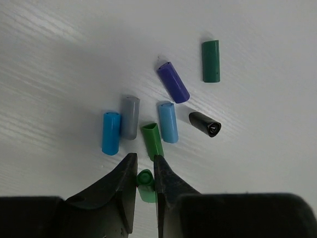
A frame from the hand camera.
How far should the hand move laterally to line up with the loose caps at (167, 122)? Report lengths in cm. Probably 1.7cm to the right.
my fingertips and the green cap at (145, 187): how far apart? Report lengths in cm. About 2.1cm from the green cap at (145, 187).
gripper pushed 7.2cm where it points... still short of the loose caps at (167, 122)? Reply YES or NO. NO
